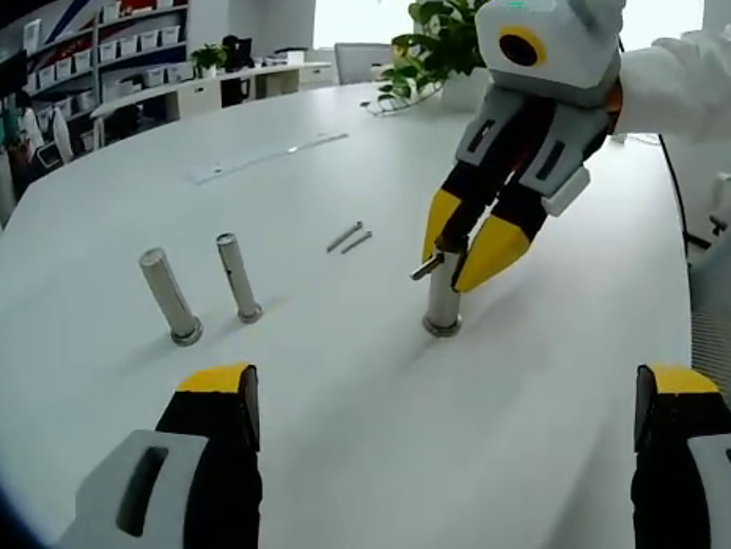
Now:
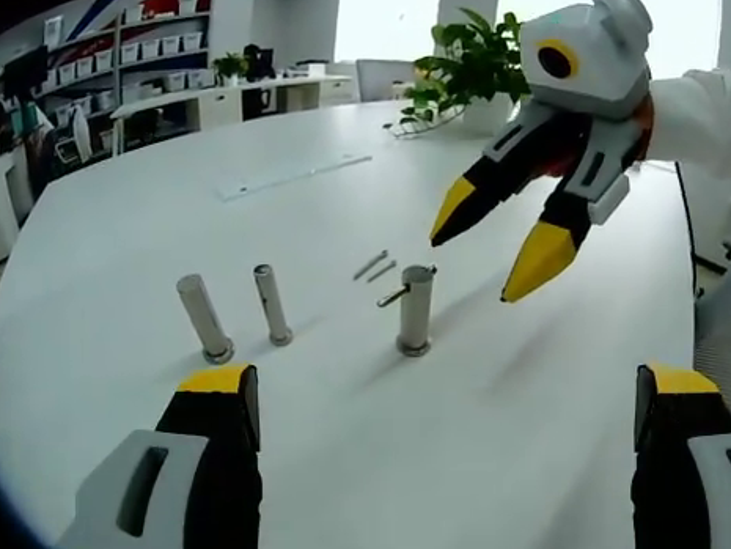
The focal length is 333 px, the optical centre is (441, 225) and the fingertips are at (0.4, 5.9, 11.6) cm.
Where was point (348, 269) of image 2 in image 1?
[321, 242]
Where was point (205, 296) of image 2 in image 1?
[169, 274]
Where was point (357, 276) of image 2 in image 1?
[331, 247]
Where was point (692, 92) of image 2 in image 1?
[662, 60]
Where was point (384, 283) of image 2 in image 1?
[359, 255]
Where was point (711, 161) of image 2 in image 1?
[686, 129]
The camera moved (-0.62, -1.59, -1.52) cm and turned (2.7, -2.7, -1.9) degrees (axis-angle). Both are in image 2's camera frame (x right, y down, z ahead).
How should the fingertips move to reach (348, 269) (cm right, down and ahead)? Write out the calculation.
In image 1: (321, 242)
Lens distortion: too large to triangulate
Estimated depth: about 30.5 cm
Right of the camera: about -8.8 cm
Down from the camera: about 4.2 cm
From the fingertips = (right, down, depth) - fingertips = (-8.8, 4.2, 30.5) - (0.4, 5.9, 11.6) = (-9.2, -1.7, 18.9) cm
If I closed now, would that point be between the fingertips? no
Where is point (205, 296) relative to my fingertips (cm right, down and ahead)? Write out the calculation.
In image 1: (169, 274)
Lens distortion: too large to triangulate
Estimated depth: about 17.2 cm
Right of the camera: about -15.2 cm
Down from the camera: about 4.6 cm
From the fingertips = (right, down, depth) - fingertips = (-15.2, 4.6, 17.2) - (0.4, 5.9, 11.6) = (-15.6, -1.3, 5.6) cm
If I closed now, would that point be between the fingertips? no
